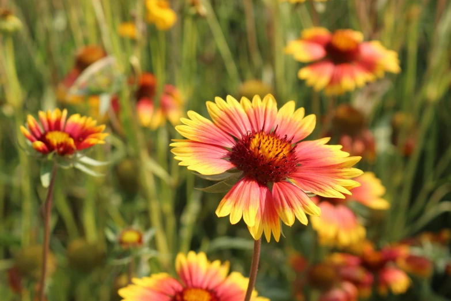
Question: Range to the flower disk florets at 264,156? I need it in centimeters. A rough figure will do. Reply in plain English.
Answer: It's 24 centimeters away.

Question: From this vantage point, how far off is the flower petal at 325,169? I need it in centimeters. A rough figure will do. Reply in plain English.
Answer: About 24 centimeters.

Question: What depth does the camera see the flower at 264,160 at? I need it in centimeters. A rough figure will do. Reply in plain English.
Answer: The flower at 264,160 sits about 24 centimeters away.

Question: Let me know the depth of point 267,180. I need it in centimeters. A rough figure will do. Reply in plain English.
Answer: Roughly 24 centimeters.

Question: Looking at this photo, what's the depth of point 338,165? I need it in centimeters. A rough figure will do. Reply in plain English.
Answer: About 24 centimeters from the camera.

